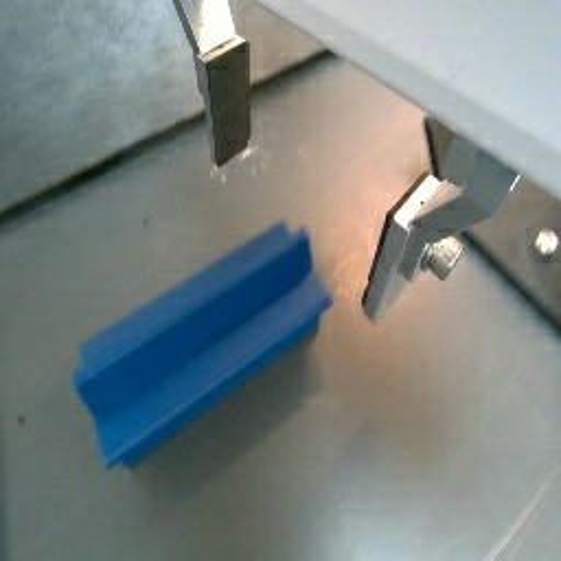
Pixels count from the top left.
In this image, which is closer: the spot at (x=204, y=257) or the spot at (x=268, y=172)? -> spot at (x=204, y=257)
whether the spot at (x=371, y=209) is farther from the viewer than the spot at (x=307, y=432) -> Yes.
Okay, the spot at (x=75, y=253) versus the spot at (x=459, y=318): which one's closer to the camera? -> spot at (x=459, y=318)
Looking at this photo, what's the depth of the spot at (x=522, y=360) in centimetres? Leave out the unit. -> 16.3
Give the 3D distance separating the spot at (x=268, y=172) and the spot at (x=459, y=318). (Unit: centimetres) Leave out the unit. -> 13.2
